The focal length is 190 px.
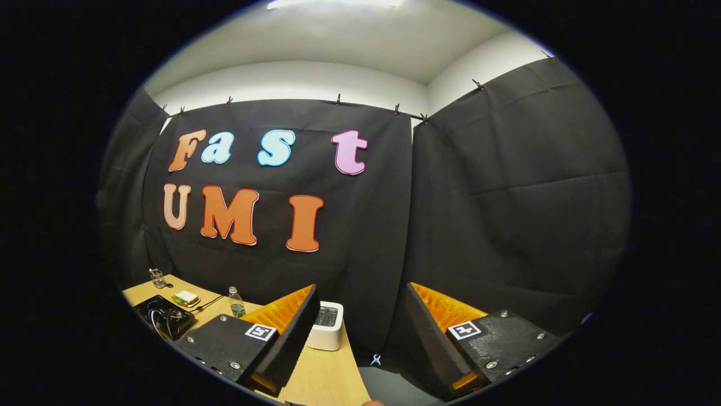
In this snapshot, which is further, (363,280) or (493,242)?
(363,280)

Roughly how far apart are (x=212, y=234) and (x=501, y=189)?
1382 millimetres

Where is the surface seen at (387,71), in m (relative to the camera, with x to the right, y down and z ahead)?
(0.367, -2.158, 1.841)

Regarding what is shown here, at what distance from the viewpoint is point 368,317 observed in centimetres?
83.5

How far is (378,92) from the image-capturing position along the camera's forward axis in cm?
175.7

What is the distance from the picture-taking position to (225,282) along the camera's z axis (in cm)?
73.9

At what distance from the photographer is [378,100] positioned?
5.715 feet

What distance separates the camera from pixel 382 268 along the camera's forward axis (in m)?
0.894

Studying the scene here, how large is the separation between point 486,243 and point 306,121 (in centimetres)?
117.1

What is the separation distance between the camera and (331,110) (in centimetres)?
101.9

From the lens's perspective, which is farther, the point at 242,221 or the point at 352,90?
the point at 352,90

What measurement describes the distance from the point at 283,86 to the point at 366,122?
1.409 meters

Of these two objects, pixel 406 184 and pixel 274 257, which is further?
pixel 406 184

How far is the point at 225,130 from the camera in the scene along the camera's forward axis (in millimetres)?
846

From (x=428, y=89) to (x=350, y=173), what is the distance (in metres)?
2.138

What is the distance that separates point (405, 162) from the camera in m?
1.035

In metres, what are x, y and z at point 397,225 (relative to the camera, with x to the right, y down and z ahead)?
(0.194, 0.114, 0.950)
